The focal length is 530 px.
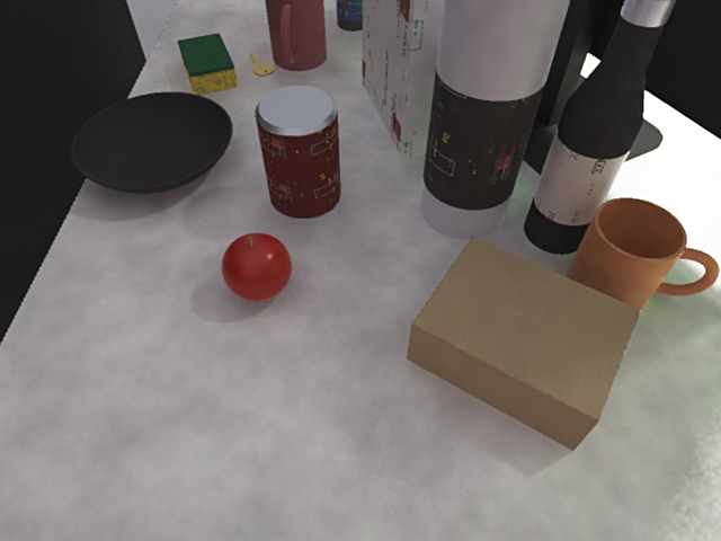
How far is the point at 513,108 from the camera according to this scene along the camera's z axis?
1.341 ft

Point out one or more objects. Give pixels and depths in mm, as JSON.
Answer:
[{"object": "sponge", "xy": [207, 63], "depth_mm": 665}, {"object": "can", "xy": [300, 150], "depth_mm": 467}, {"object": "box", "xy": [524, 340], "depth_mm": 387}, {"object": "mug", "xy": [639, 238], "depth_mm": 470}]

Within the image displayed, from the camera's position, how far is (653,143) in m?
0.600

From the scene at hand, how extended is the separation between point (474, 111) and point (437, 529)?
0.304 meters

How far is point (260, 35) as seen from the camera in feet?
2.537

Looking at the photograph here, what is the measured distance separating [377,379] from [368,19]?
411 millimetres

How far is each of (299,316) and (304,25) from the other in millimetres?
402

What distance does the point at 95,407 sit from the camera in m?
0.412

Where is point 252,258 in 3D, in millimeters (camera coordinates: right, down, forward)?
(-88, -10, 436)

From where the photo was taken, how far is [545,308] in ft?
1.328

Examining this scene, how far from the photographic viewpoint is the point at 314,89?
1.611ft

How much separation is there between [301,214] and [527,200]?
9.31 inches

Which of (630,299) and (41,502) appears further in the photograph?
(630,299)

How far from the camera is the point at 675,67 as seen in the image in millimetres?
482

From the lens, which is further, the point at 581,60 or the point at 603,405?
the point at 581,60

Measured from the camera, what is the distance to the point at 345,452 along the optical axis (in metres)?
0.390

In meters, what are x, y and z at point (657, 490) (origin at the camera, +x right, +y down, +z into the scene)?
(0.208, 0.154, 0.373)

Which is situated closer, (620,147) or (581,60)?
(620,147)
